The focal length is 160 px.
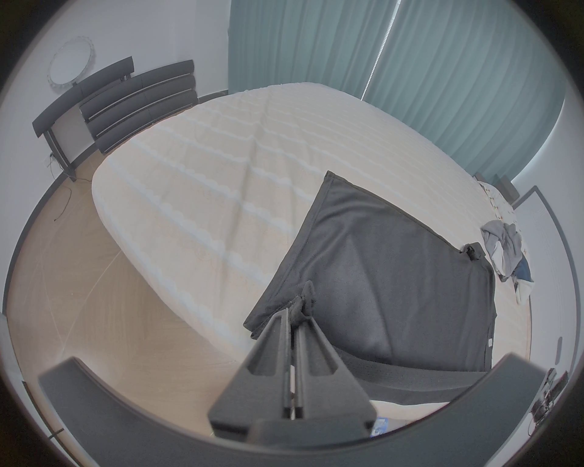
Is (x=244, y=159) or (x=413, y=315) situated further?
(x=244, y=159)

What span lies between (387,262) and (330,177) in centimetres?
18.5

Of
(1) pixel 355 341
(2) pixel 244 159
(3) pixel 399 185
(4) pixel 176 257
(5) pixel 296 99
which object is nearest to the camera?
(1) pixel 355 341

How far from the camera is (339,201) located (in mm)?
264

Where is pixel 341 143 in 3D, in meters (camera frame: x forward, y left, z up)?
(0.390, -0.139, 0.252)

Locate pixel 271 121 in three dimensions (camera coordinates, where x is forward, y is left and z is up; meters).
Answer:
(0.388, 0.056, 0.317)

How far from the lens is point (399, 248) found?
0.781 feet

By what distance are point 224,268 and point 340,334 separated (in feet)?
0.514

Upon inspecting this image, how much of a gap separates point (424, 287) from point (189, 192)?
0.418 metres

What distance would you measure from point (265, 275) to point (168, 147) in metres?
0.350

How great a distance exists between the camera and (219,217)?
212 mm

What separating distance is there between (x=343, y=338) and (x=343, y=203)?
20.5 cm

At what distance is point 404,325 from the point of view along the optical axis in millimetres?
172

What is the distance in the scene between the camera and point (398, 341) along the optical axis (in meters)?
0.159

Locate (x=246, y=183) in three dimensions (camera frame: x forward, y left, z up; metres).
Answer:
(0.253, 0.075, 0.085)

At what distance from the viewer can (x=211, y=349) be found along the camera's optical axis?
1.453 ft

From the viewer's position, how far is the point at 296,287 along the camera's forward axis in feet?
0.591

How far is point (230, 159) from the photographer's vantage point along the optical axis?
10.89 inches

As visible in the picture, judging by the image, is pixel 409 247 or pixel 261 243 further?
pixel 409 247

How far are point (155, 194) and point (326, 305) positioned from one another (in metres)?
0.309

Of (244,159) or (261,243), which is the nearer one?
(261,243)

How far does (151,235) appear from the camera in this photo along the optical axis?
0.180 metres

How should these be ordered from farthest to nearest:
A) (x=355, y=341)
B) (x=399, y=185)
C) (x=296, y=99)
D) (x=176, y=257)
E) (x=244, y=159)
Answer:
(x=296, y=99) > (x=399, y=185) > (x=244, y=159) > (x=176, y=257) > (x=355, y=341)
